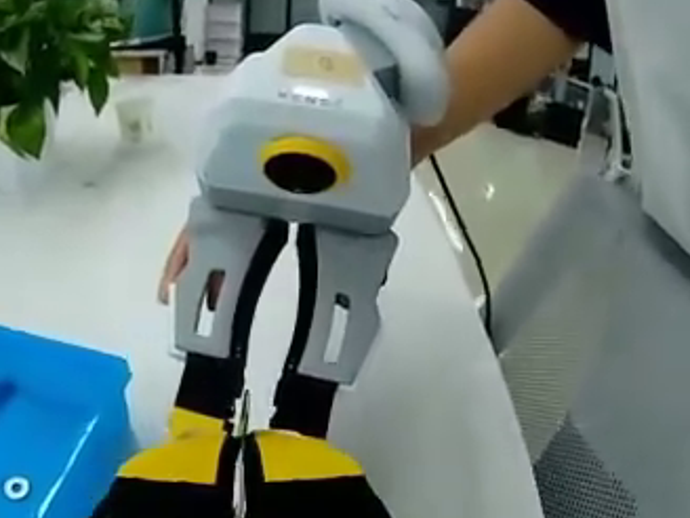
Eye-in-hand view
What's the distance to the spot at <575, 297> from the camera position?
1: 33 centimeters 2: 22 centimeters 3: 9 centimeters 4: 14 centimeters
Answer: 1
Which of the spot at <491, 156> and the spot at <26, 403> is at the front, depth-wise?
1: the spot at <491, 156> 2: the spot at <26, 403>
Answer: 2
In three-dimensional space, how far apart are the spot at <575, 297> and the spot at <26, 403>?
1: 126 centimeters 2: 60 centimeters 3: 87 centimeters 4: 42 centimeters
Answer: 4
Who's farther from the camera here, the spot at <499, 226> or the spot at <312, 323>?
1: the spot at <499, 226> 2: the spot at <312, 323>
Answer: 1
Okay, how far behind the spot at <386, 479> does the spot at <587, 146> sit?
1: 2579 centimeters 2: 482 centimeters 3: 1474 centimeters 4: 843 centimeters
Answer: 2
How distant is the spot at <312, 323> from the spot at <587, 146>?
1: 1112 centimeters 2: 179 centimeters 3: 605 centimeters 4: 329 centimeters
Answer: 3
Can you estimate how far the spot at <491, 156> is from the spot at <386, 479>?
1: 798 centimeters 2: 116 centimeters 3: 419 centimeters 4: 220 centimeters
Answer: 3
